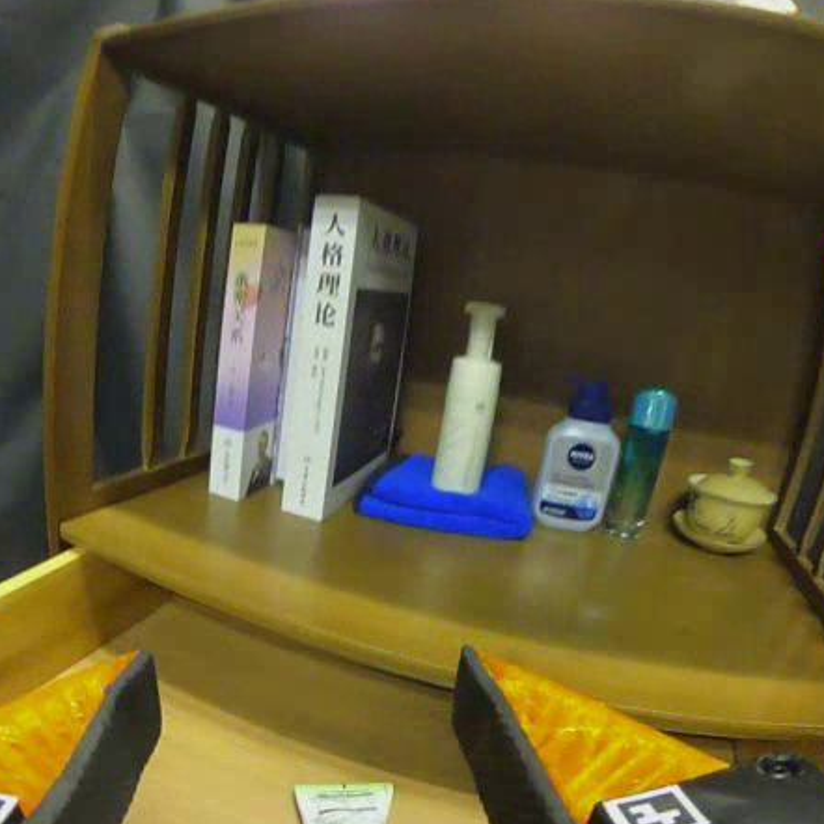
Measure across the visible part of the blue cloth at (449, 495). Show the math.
Real size ~ 12.5 cm
Edges: (372, 486), (529, 505)
Size in pixels = sqrt((529 - 372)**2 + (505 - 486)**2) = 158 px
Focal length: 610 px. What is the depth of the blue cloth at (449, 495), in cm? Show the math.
Depth = focal length * real size / size in pixels = 610 * 12.5 / 158 = 48.3 cm
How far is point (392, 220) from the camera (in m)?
0.456
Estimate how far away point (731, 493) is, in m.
0.407
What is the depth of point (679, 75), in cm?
26.7
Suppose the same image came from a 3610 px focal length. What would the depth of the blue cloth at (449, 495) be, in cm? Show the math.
Depth = focal length * real size / size in pixels = 3610 * 12.5 / 158 = 285.6 cm
